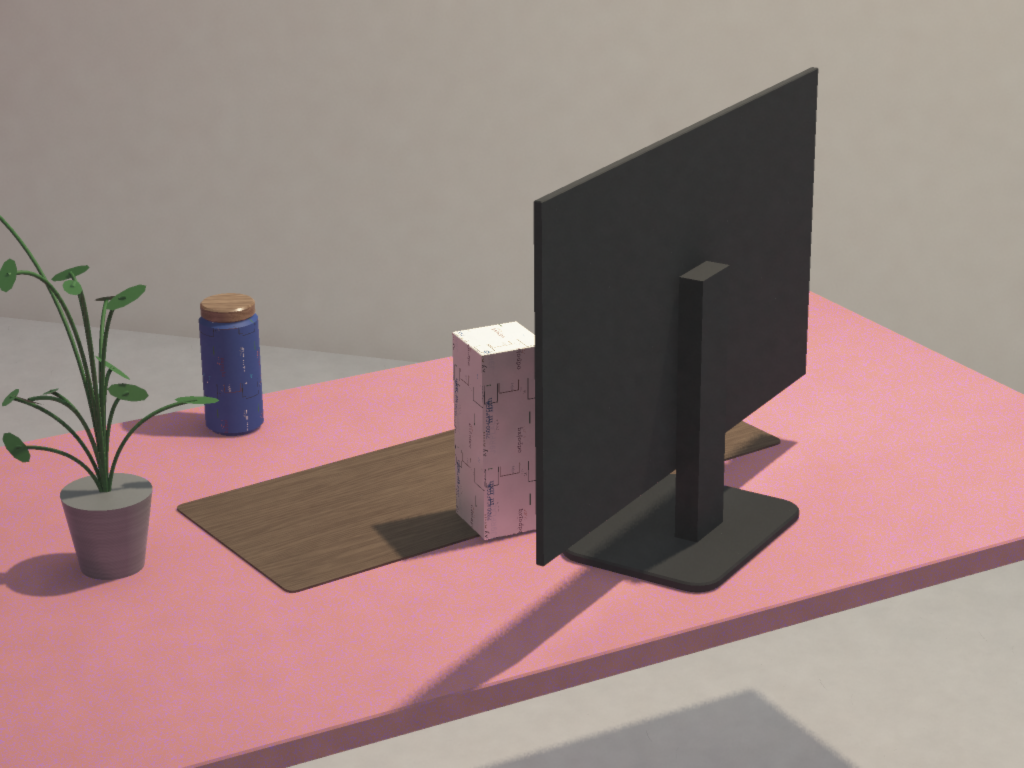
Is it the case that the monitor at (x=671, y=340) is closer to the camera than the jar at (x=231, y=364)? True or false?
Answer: true
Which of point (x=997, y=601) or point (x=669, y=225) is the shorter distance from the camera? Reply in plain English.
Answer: Point (x=669, y=225) is nearer.
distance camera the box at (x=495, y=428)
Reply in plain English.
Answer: It's 7.1 ft away.
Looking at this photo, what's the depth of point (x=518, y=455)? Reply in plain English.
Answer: 7.1 ft or so.
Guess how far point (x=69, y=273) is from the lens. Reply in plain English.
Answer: Point (x=69, y=273) sits about 6.8 ft away.
